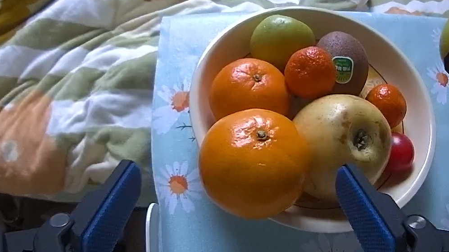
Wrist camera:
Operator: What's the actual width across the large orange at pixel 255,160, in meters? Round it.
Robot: Just about 0.05 m.
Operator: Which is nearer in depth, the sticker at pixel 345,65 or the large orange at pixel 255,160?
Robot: The large orange sits closer.
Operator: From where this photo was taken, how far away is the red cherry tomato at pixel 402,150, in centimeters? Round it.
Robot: It's 17 cm away.
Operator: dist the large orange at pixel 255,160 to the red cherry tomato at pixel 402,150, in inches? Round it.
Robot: 5 in or so.
